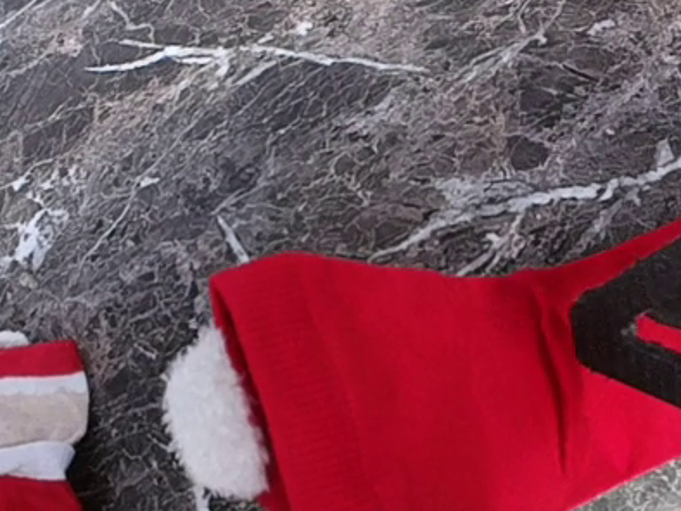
Query: am i right that the surface at [19, 157] is further from camera than the surface at [384, 404]
Format: JSON
Result: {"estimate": true}
Query: Is the surface at [315, 42] nearer than 60 centimetres to the camera or not? Format: JSON
Result: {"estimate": true}
Query: Distance, the surface at [384, 404] to the surface at [102, 275] in centimetres? A rough figure will do. Format: JSON
Result: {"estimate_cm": 18}
Query: depth of the surface at [439, 164]
(Unit: centimetres) A rough figure will do. Format: JSON
Result: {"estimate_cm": 23}
Query: What's the range from the camera to the surface at [102, 275] in centimetres? A rough figure will do. Format: JSON
Result: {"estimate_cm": 24}
Query: The surface at [329, 183] is how far from the camera in centimetres? A rough figure will do. Format: JSON
Result: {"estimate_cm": 23}
Query: Tell me the distance from the camera to the surface at [348, 233]. (Unit: centimetres) A rough figure will do. Format: JSON
Result: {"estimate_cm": 23}
